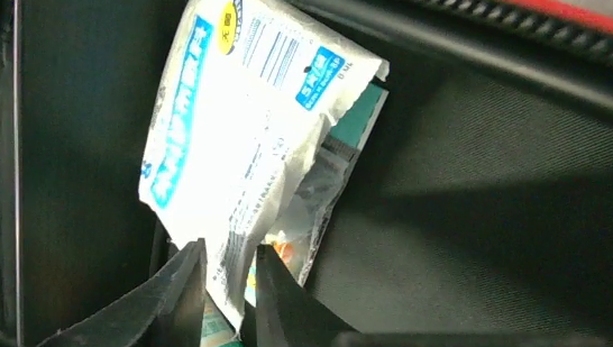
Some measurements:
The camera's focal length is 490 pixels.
(1) Checking: how far is the point at 467,210 from my camera right now? No need to be exact.
Solution: 14 cm
(2) Guess how far the point at 101,118 is from the lens. No need to be exact.
Solution: 19 cm
(3) The point at 57,266: less than 40 cm from camera? Reply YES or NO.
Solution: YES
